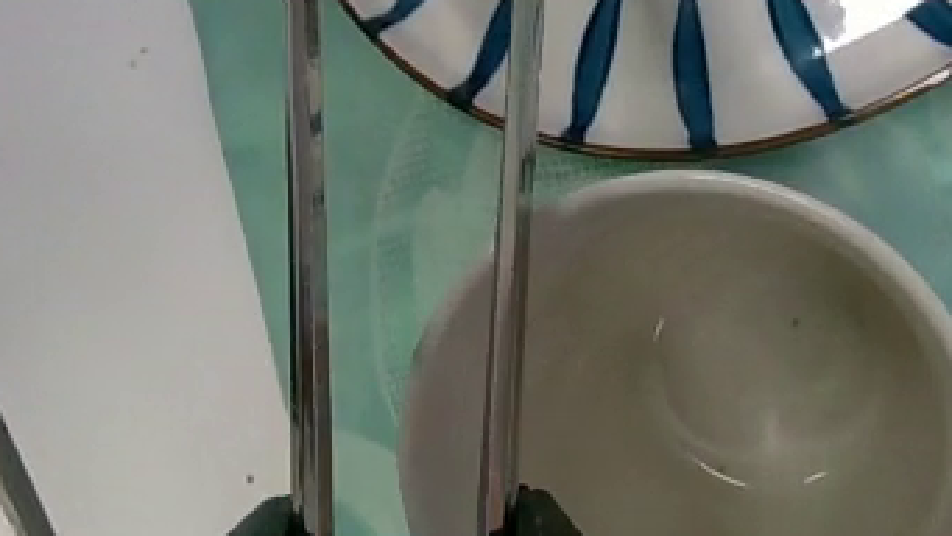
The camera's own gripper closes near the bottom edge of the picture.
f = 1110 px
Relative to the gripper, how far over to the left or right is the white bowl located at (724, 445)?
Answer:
right 6.2 cm
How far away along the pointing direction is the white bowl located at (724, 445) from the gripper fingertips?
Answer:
approx. 5.2 cm
